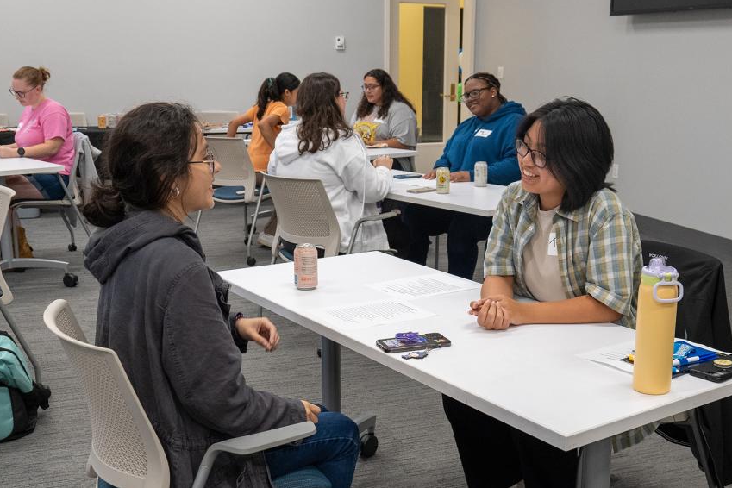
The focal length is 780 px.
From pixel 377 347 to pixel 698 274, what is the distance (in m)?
0.88

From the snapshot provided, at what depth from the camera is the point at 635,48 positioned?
250 inches

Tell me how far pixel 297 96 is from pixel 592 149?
199 centimetres

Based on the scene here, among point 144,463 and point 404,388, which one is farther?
point 404,388

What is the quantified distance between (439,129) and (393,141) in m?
4.03

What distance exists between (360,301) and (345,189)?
1.73 m

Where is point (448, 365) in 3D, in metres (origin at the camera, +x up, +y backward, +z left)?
(-0.24, -1.54, -0.16)

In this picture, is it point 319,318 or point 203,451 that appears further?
point 319,318

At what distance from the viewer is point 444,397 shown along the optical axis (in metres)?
2.12

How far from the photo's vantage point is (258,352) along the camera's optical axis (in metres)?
3.63

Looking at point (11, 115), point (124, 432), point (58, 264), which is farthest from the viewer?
point (11, 115)

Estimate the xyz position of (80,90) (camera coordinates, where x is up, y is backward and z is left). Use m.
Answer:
(1.56, -7.86, 2.90)

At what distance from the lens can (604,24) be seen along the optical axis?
21.9 feet

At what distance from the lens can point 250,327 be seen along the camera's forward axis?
186cm

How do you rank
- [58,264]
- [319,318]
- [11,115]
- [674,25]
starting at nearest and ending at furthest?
[319,318] → [58,264] → [674,25] → [11,115]

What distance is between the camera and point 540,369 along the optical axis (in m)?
1.52

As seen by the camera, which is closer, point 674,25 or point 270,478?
point 270,478

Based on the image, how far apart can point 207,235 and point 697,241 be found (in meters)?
3.83

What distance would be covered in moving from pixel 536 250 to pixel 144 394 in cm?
108

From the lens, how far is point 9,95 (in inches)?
298

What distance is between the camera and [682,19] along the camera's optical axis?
5.88 metres

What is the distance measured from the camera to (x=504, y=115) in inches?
168

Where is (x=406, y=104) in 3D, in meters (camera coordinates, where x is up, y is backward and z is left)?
(1.09, -6.04, -0.32)
